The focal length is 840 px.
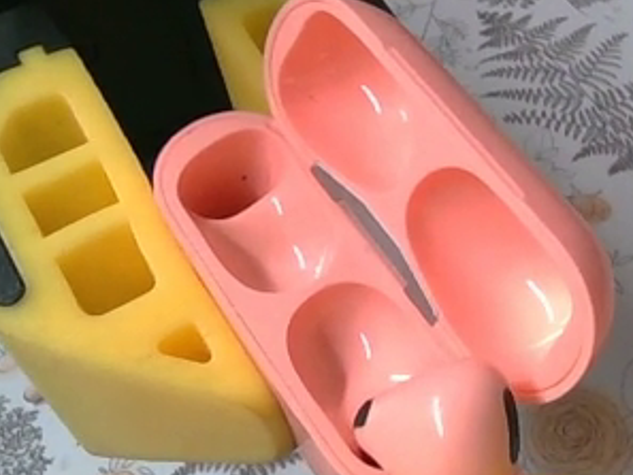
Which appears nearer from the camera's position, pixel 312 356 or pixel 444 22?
pixel 312 356

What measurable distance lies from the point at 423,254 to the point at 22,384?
0.288 metres

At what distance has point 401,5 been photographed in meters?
0.504

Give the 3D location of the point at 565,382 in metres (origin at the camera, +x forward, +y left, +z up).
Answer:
(0.086, -0.026, -0.015)

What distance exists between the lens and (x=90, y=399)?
115 mm

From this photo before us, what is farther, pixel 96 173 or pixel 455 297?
pixel 96 173

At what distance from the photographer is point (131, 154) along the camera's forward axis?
0.119m

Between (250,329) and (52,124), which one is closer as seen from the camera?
(250,329)

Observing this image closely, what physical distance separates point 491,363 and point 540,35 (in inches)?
16.09

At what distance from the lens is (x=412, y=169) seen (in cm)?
10.0

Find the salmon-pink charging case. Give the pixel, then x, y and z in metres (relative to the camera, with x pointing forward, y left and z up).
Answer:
(401, 184), at (0.101, -0.011, 0.006)

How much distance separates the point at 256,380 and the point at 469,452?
0.108 feet

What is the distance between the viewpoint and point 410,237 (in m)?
0.101

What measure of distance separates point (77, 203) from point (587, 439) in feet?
0.762

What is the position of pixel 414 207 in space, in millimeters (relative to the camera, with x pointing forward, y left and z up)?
(100, -12, 4)

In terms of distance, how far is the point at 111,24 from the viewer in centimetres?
15.0

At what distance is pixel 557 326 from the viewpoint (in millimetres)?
89

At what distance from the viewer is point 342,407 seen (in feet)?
0.326
